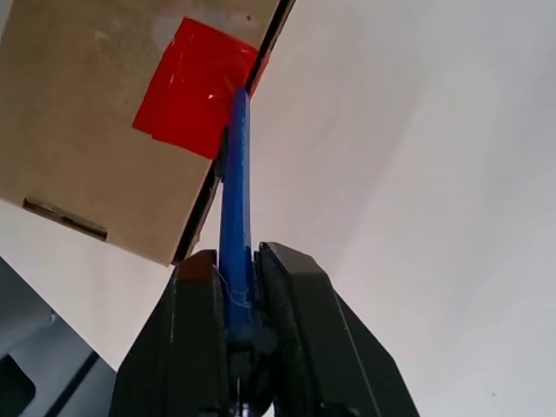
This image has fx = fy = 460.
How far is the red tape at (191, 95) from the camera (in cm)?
13.5
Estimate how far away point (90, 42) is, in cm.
13.6
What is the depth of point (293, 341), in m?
0.07
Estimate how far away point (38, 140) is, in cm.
14.1
